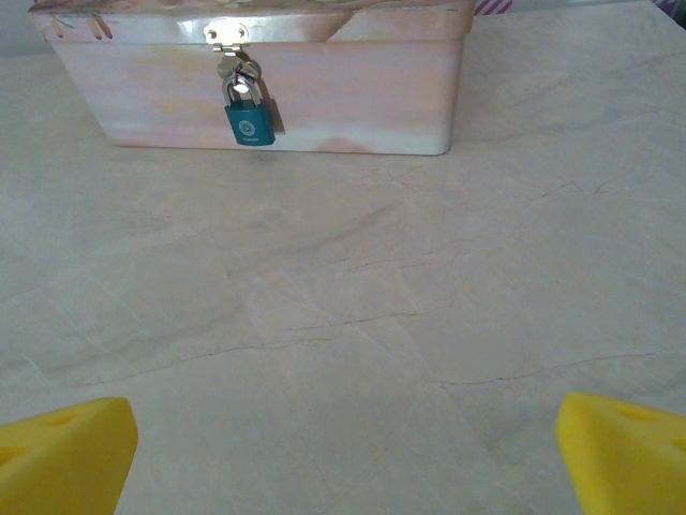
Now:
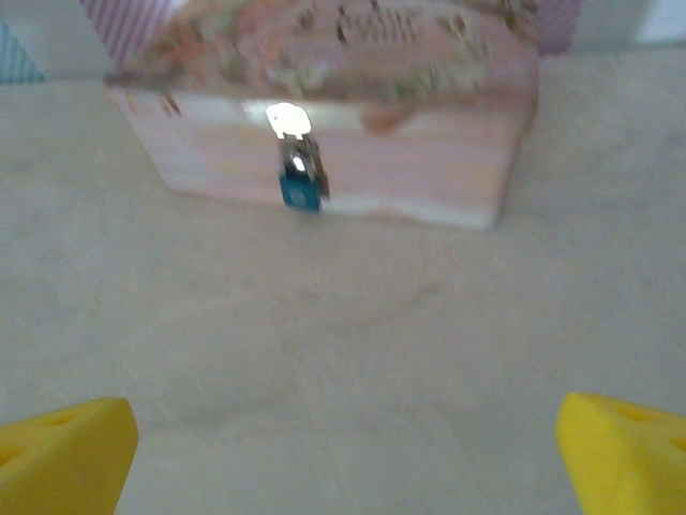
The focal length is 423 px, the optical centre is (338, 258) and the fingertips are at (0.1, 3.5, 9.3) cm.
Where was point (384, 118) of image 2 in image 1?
[324, 23]
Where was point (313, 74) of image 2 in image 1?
out of view
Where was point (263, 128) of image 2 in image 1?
[200, 49]
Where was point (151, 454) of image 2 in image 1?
[77, 384]
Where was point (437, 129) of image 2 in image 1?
[380, 31]
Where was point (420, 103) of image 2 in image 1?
[360, 5]
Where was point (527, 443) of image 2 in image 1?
[490, 340]
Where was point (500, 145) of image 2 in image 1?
[443, 48]
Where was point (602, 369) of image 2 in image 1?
[560, 266]
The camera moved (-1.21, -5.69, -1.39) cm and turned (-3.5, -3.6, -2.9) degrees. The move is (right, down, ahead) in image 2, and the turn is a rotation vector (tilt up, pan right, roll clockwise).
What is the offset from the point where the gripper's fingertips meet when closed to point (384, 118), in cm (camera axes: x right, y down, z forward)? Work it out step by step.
In image 1: (324, 23)
Lens distortion: small
Without the rotation = (324, 23) rotated by (3.5, 3.6, 2.9) degrees = (364, -12)
Shift in y = -12 - 118 = -130 px
Pixels from centre = -12 - 258 = -270 px
Depth = (focal length * move down - pixels from centre * move ahead) / shift = (423 * (-5.69) - (-270) * (-1.39)) / (-130) = (-2406.87 - 375.3) / (-130) = -2782.17 / (-130) = 21.4 cm
Right of the camera = (x - centre x) * depth / focal length = (384 - 338) * 21.4 / 423 = 2.3 cm
Down from the camera = (y - centre y) * depth / focal length = (118 - 258) * 21.4 / 423 = -7.1 cm
Offset = (right, down, depth) - fingertips = (2.3, -7.1, 21.4) - (0.1, 3.5, 9.3) = (2.2, -10.6, 12.1) cm
Would closing now pinch that exact spot? no
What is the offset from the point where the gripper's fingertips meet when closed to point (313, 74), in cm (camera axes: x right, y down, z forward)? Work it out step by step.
In image 1: out of view, so can't triangulate
Depth by eye: about 23.2 cm
Right of the camera = (x - centre x) * depth / focal length = (313 - 338) * 23.2 / 423 = -1.4 cm
Down from the camera = (y - centre y) * depth / focal length = (74 - 258) * 23.2 / 423 = -10.1 cm
Offset = (right, down, depth) - fingertips = (-1.4, -10.1, 23.2) - (0.1, 3.5, 9.3) = (-1.5, -13.6, 13.9) cm
Would closing now pinch that exact spot? no
